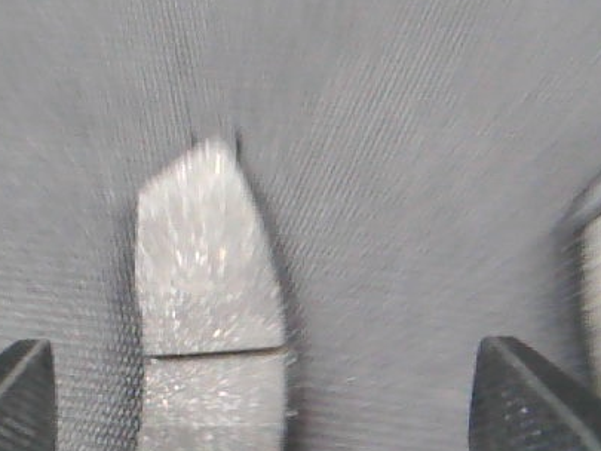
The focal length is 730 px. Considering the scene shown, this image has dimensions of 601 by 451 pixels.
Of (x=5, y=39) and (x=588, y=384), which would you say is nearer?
(x=588, y=384)

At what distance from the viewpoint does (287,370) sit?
17.8 centimetres

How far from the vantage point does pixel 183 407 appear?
17.9 centimetres

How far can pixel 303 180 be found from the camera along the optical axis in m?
0.19

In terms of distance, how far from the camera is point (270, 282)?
179 millimetres

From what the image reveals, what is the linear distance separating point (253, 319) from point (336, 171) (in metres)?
0.04

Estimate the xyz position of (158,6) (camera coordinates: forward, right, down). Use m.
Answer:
(0.197, -0.039, -0.059)

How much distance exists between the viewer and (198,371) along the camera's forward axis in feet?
0.59

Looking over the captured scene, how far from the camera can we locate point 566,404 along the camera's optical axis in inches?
3.77

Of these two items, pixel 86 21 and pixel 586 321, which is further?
pixel 86 21

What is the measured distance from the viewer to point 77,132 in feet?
0.63

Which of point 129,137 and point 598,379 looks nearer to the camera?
point 598,379

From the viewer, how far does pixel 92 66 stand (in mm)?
195

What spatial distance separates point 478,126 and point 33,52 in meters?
0.12

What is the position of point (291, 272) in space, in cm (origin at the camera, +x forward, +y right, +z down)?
(18.3, -0.2, 1.2)

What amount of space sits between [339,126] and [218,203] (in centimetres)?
3.7

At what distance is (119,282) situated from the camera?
18.5 centimetres

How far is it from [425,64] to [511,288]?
0.198 feet

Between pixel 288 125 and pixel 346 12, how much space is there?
0.112ft

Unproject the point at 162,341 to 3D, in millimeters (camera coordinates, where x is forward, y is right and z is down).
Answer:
(181, -34, 29)
